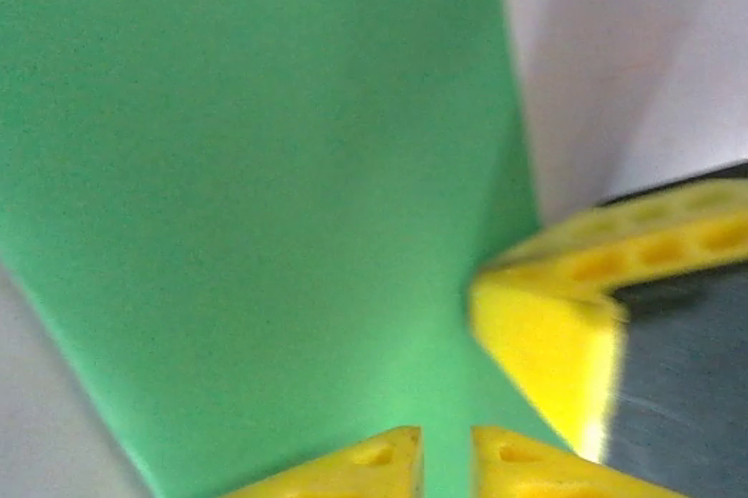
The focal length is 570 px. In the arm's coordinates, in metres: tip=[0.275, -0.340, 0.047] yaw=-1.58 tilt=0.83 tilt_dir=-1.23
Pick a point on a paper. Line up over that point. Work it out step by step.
Paper: at (264, 160)
Where the gripper would land: (358, 408)
Offset right in the picture: about -0.017 m
Offset up in the picture: about 0.049 m
Picture right, in the arm's axes = (cos(yaw), sin(yaw)) = (cos(-1.58), sin(-1.58)) = (-0.009, -1.000)
Picture up, in the arm's axes = (-sin(yaw), cos(yaw)) = (1.000, -0.009)
Move = offset right * picture right + offset up * picture up = -0.017 * (-0.009, -1.000) + 0.049 * (1.000, -0.009) = (0.049, 0.017) m
Target = tip + move = (0.275, -0.340) + (0.049, 0.017) = (0.324, -0.323) m
Length of the move = sqrt(0.049^2 + 0.017^2) = 0.052 m
Lined up already (within 0.02 m)? 0.052 >= 0.02, so no
